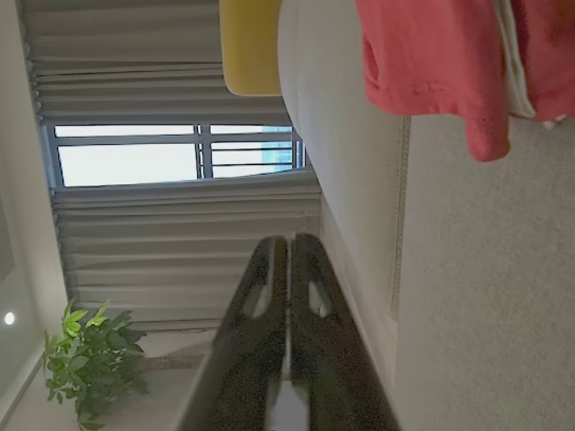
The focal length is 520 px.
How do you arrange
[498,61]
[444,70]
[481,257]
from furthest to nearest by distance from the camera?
[481,257] → [444,70] → [498,61]

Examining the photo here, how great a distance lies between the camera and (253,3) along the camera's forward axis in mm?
2623

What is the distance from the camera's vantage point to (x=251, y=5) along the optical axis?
8.625 ft

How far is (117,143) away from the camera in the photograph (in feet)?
13.02

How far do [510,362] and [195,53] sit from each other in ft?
12.03

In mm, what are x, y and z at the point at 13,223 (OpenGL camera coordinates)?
(-2063, -62, -3890)

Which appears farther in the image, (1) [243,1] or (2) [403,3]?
(1) [243,1]

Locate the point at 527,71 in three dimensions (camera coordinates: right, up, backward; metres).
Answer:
(0.081, 0.049, -0.176)

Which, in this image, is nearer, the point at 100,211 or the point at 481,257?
the point at 481,257

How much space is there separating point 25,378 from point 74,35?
2.52 metres

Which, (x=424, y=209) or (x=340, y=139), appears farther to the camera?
(x=340, y=139)

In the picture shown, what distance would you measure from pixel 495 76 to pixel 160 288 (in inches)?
168.77

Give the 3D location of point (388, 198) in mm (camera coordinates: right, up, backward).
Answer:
(119, 20, -616)

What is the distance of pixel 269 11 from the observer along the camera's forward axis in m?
2.64

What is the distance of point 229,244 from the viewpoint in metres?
4.18

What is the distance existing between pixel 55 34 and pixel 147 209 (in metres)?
1.39

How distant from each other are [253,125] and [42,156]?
1.55 metres

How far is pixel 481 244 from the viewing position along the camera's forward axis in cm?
25.5

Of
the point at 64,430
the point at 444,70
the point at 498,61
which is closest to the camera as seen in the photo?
the point at 498,61

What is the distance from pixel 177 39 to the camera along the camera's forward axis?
3.58 metres

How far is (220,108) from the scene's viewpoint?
148.40 inches

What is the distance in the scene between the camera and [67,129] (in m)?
3.90

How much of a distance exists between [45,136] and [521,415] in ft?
13.27
